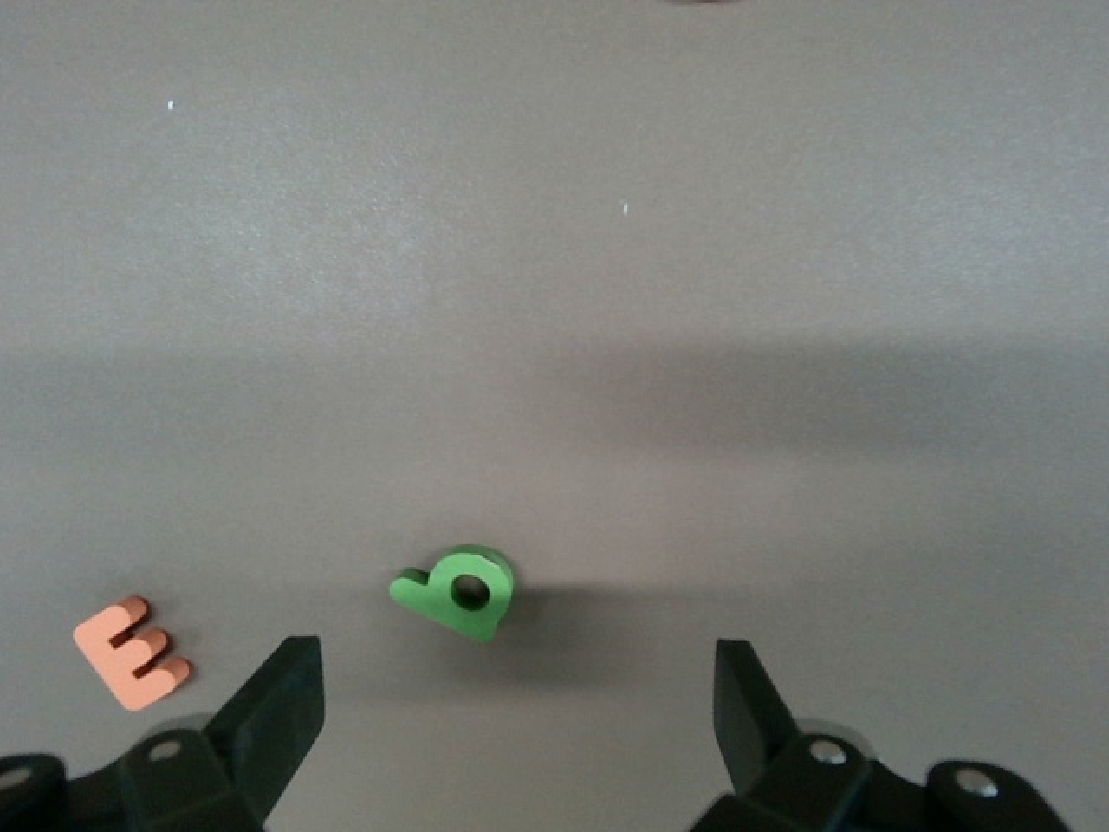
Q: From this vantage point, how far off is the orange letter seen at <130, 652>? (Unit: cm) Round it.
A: 20 centimeters or so.
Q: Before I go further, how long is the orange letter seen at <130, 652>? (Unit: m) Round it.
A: About 0.03 meters.
